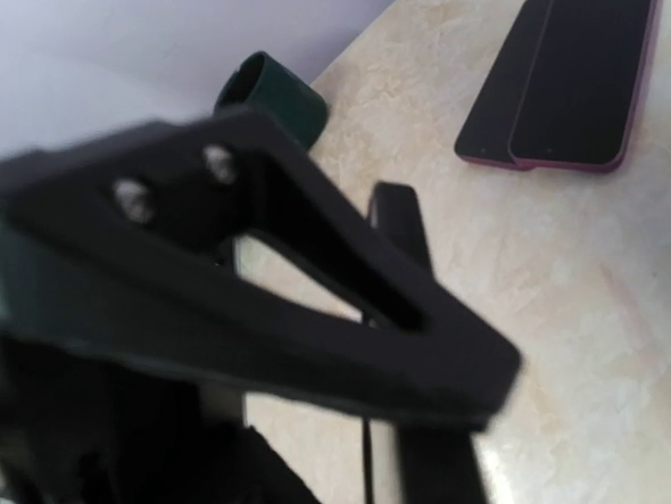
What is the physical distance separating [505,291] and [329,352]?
0.271 meters

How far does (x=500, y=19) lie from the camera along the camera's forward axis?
0.437 m

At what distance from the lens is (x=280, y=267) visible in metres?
0.520

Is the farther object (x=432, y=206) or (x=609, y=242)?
(x=432, y=206)

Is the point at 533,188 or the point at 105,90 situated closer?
the point at 533,188

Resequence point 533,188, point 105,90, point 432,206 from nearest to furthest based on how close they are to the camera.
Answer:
point 533,188
point 432,206
point 105,90

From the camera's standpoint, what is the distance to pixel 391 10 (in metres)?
0.580

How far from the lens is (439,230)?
39.0 cm

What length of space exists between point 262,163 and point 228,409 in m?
0.081

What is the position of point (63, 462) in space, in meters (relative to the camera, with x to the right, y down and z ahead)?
(-0.055, 0.043, 0.107)

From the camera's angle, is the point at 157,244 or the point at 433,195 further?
the point at 433,195

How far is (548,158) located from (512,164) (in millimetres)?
33

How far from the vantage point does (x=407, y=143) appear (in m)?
0.459

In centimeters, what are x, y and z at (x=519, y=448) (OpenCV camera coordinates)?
(9.3, 10.0, 27.8)

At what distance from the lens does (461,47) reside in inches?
18.15

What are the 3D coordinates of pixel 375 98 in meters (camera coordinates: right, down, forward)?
(0.037, -0.142, 0.526)

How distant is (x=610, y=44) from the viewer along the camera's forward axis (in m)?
0.327

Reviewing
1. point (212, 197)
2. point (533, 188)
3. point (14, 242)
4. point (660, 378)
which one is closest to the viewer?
point (14, 242)

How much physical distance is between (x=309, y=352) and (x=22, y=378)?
0.178 ft

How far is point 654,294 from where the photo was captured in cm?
25.9

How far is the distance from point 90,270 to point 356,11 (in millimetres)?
614

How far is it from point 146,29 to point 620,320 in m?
0.559

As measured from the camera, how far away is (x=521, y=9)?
0.404 m
